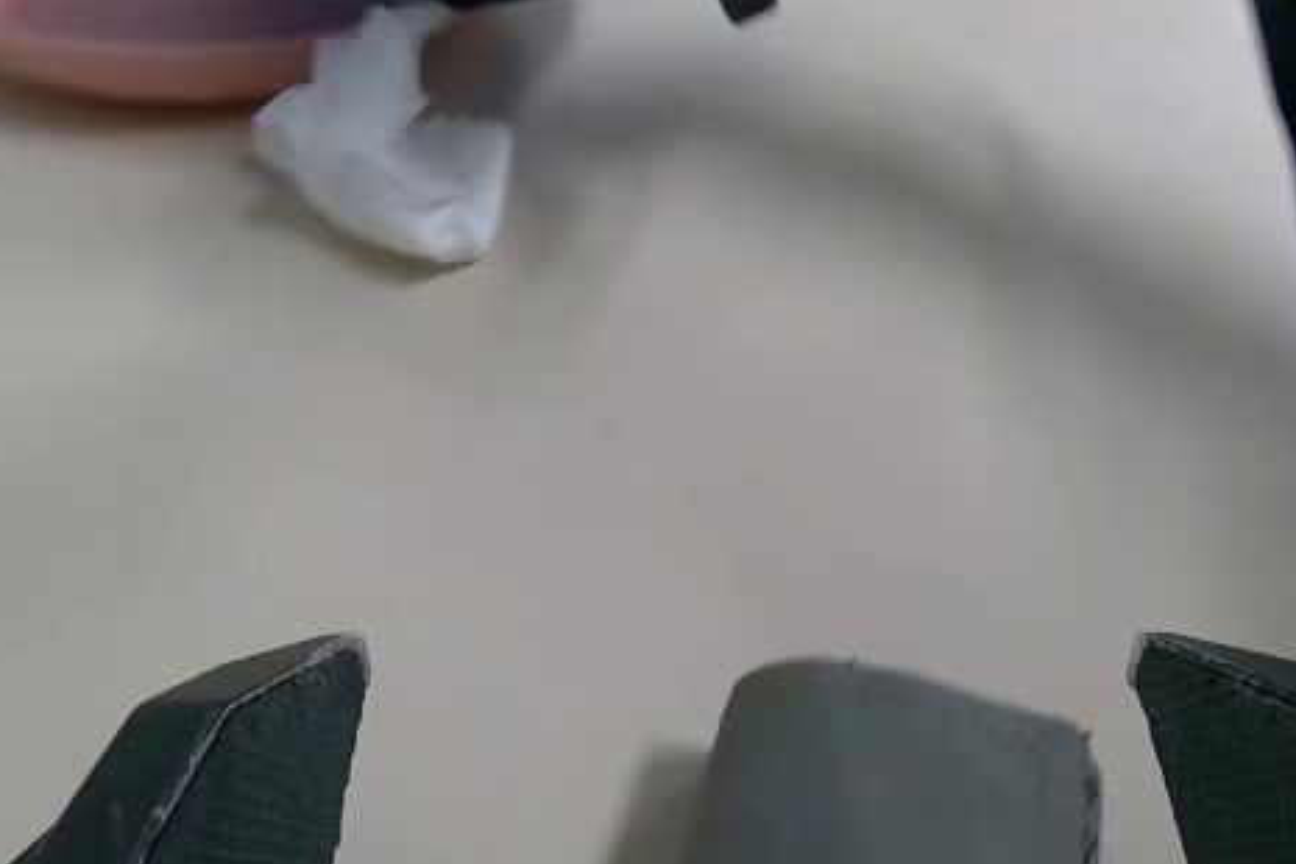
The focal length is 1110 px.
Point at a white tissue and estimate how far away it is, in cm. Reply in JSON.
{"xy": [394, 171], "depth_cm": 27.1}
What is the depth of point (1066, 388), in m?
0.271
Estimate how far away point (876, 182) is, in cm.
32.7
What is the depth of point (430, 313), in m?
0.273
